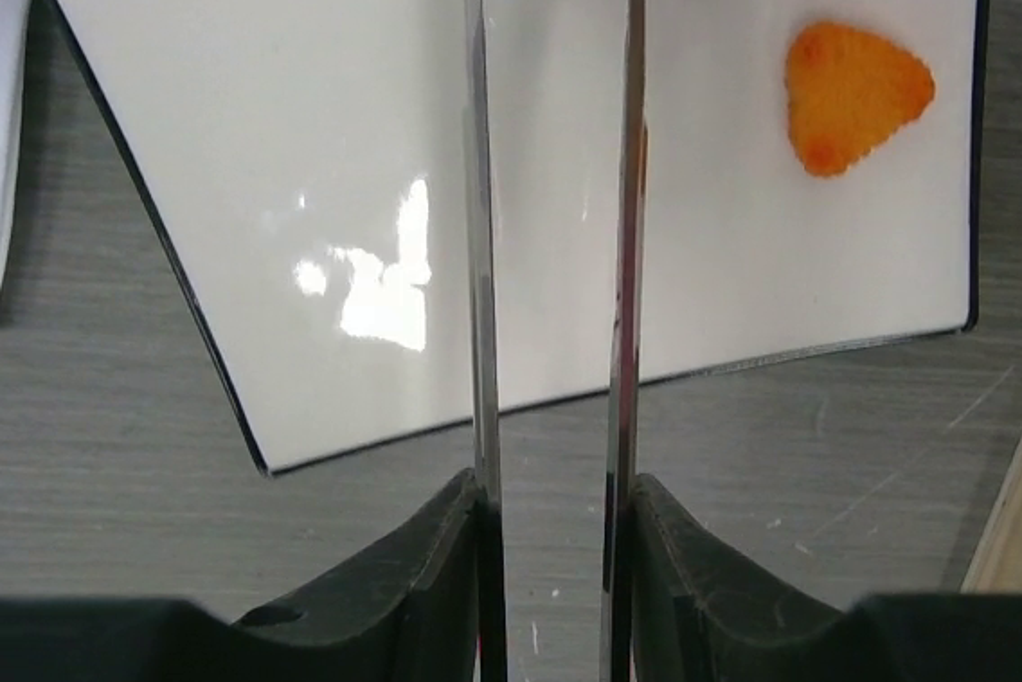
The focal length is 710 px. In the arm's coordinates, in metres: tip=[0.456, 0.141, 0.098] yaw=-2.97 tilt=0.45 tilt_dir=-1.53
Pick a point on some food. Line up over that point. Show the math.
Food: at (857, 87)
Where the gripper would land: (545, 370)
Error right in the image ≈ 0.074 m
Error up in the image ≈ 0.076 m
Image right, in the arm's axes = (cos(yaw), sin(yaw)) = (cos(-2.97), sin(-2.97)) = (-0.985, -0.171)
Image up, in the arm's axes = (-sin(yaw), cos(yaw)) = (0.171, -0.985)
Move = error right * image right + error up * image up = 0.074 * (-0.985, -0.171) + 0.076 * (0.171, -0.985) = (-0.060, -0.088) m
New position = tip + move = (0.456, 0.141) + (-0.060, -0.088) = (0.396, 0.053) m
Length of the move = sqrt((-0.060)^2 + (-0.088)^2) = 0.107 m
Lined up to begin with (within 0.02 m)? 0.107 >= 0.02, so no
